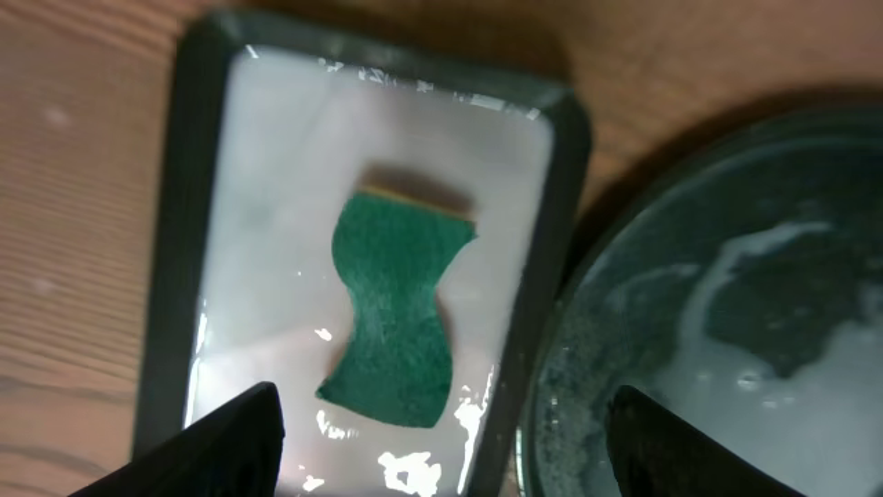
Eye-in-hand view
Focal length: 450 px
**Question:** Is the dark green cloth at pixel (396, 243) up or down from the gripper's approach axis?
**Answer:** down

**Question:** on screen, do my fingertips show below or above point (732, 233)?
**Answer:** below

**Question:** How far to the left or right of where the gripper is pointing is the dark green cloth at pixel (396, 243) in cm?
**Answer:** left: 2.3 centimeters

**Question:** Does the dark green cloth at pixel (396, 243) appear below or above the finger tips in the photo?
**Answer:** above

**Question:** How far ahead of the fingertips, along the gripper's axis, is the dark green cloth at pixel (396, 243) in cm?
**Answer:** 12.4 centimeters

